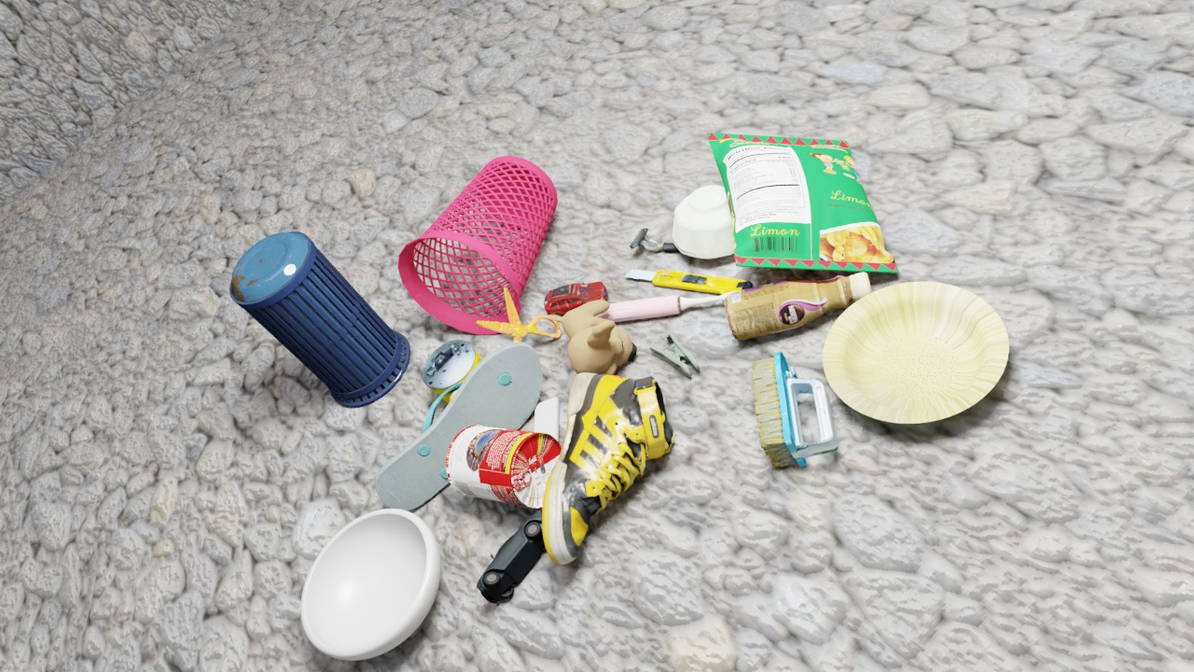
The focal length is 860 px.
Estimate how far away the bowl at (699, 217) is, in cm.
114.3
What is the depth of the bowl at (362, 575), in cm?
99.3
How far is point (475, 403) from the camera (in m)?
1.069
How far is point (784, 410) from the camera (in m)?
0.907
